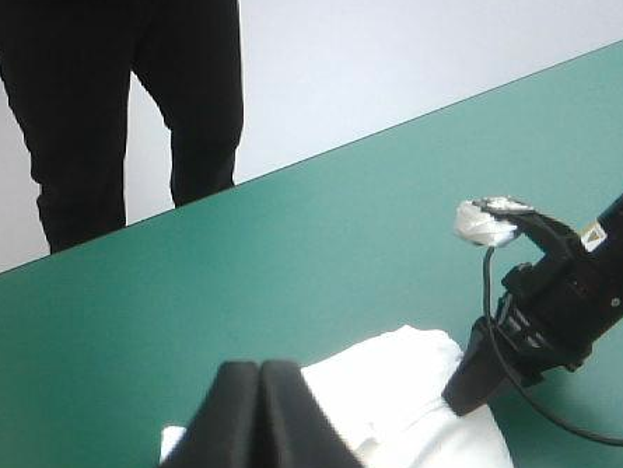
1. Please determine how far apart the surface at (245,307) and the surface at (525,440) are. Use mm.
approximately 259 millimeters
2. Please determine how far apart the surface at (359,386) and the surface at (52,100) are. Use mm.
approximately 605 millimeters
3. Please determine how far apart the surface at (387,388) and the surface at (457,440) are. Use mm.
approximately 64 millimeters
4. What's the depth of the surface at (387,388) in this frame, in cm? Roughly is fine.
approximately 57 centimeters
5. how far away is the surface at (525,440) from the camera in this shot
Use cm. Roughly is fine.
approximately 55 centimeters
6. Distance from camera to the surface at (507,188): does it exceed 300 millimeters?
yes
